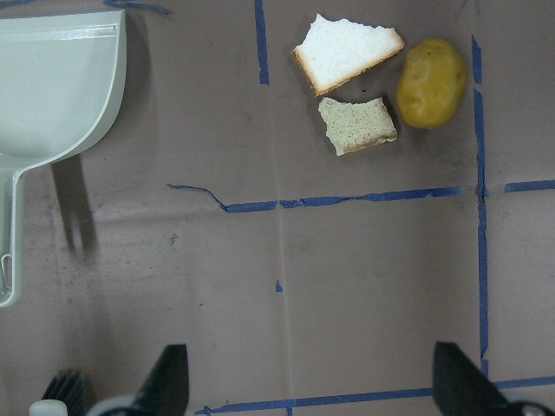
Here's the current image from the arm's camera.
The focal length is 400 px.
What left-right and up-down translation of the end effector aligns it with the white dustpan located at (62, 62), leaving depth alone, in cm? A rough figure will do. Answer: 25 centimeters to the left / 18 centimeters up.
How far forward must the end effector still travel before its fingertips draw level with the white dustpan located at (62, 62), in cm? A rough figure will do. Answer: Approx. 30 centimeters.
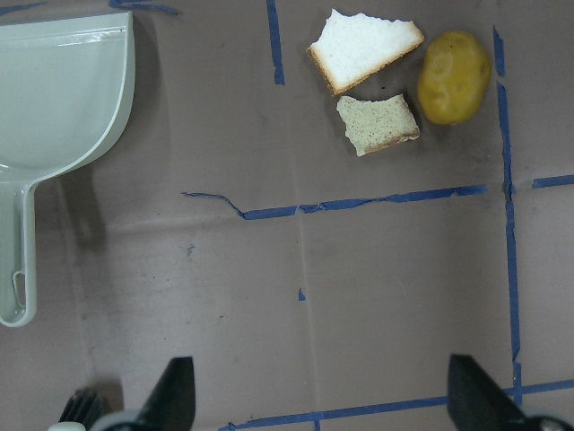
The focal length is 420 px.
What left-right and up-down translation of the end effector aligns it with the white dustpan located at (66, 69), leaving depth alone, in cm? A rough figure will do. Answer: 24 centimeters to the left / 18 centimeters up.
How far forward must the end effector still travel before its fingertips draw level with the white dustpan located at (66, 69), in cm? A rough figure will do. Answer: Approx. 29 centimeters.
